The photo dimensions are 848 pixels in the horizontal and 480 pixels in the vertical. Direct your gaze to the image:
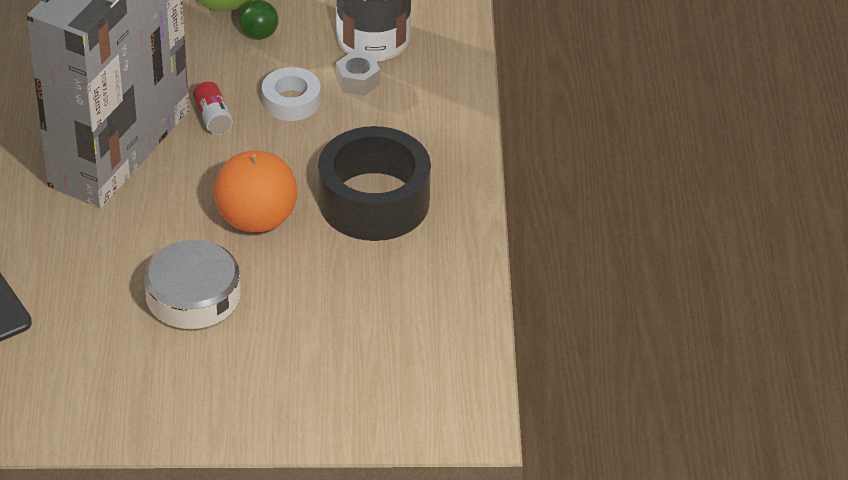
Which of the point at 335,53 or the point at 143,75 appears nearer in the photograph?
the point at 143,75

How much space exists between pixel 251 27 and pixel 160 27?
0.610 feet

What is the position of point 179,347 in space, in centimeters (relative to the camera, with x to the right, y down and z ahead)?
(-21.6, 9.5, 216.0)

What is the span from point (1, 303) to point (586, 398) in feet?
3.328

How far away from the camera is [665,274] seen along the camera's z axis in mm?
3155

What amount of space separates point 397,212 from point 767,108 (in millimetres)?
1258

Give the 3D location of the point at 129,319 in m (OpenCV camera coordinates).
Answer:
(-0.263, 0.071, 2.182)

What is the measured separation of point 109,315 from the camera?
2185mm

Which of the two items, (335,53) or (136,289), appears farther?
(335,53)

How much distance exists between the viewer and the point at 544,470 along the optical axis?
292.3 cm

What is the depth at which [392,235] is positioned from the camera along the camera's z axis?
2.256 m

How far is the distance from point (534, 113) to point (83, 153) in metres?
1.224

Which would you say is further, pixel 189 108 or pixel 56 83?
pixel 189 108

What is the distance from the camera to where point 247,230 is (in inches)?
88.21

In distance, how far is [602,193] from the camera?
325.7 centimetres

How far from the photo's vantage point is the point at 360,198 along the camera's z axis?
87.70 inches

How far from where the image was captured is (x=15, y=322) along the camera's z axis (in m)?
2.166
